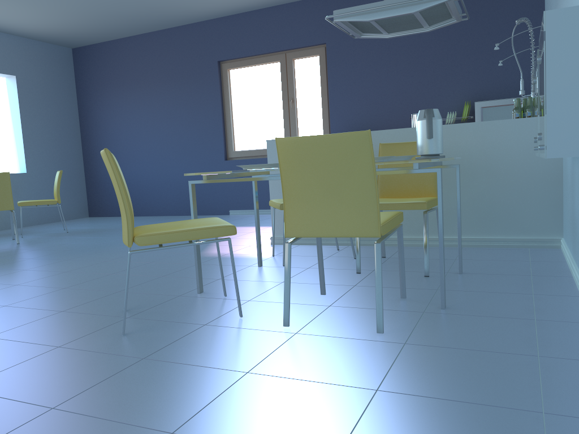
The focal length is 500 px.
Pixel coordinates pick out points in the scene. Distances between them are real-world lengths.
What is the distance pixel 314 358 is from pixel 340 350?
0.10 metres

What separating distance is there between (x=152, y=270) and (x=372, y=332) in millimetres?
1789

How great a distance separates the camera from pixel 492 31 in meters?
5.04

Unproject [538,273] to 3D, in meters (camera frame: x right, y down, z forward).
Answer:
(1.22, 0.28, 2.46)

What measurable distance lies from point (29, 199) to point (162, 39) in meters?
2.78

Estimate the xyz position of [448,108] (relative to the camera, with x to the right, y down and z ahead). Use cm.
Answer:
(168, -114, 530)

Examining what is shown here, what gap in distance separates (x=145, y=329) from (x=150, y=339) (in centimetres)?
13

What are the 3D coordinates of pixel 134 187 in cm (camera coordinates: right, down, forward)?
(-222, -43, 719)

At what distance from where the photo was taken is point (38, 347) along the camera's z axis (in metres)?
1.80

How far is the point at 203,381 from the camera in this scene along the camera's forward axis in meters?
1.43

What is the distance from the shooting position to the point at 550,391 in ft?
4.10

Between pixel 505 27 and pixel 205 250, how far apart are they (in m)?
3.70

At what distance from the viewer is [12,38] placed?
6508 mm

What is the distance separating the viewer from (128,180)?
23.7ft

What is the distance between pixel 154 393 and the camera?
137cm

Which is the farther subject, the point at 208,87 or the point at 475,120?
the point at 208,87

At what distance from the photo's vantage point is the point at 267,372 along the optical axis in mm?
1465

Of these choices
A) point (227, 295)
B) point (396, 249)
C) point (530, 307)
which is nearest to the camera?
point (530, 307)

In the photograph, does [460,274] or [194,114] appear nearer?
[460,274]

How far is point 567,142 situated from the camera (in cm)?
155

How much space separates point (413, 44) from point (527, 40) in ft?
3.63

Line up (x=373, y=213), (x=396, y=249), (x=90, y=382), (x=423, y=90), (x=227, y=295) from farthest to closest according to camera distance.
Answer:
(x=423, y=90)
(x=396, y=249)
(x=227, y=295)
(x=373, y=213)
(x=90, y=382)

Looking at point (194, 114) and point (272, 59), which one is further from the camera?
point (194, 114)
